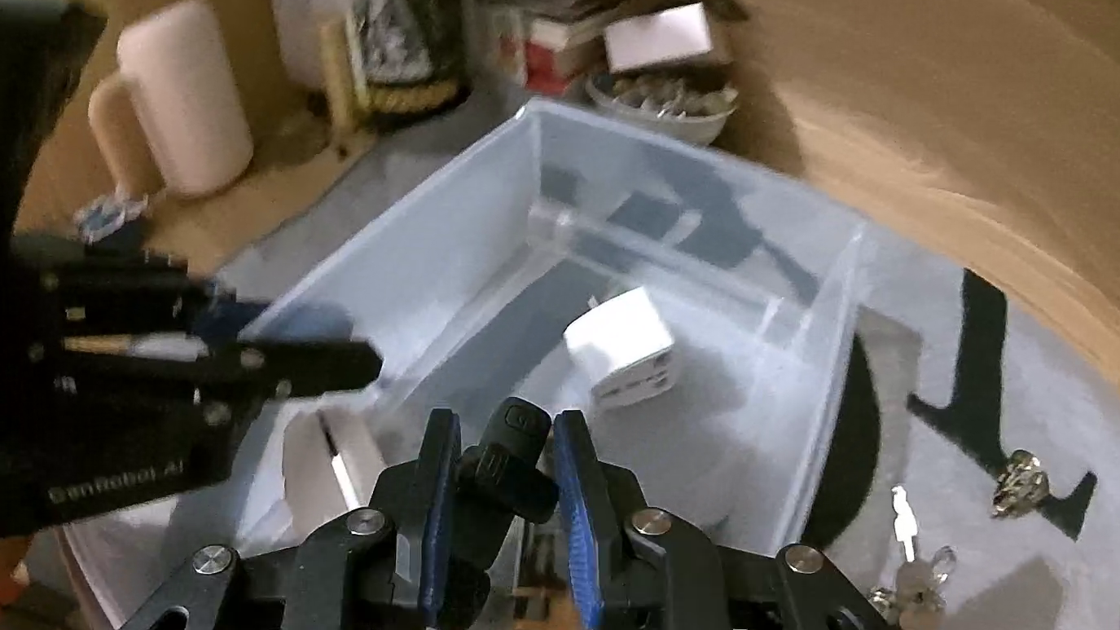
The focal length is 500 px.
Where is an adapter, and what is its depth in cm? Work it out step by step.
Location: (621, 356)
Endpoints: (579, 368), (669, 332)
Apparent size = √((669 − 579)² + (368 − 332)²) = 97 px
Real size ≈ 3.5 cm
Distance from the camera = focal length × real size / apparent size = 500 × 3.5 / 97 = 18.0 cm
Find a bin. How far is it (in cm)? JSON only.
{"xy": [833, 352], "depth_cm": 12.7}
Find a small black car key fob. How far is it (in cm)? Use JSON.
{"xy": [507, 470], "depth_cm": 10.7}
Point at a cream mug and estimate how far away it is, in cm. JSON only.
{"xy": [182, 99], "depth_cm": 28.1}
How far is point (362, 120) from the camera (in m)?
0.385
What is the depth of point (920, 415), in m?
0.176
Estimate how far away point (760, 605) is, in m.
0.060
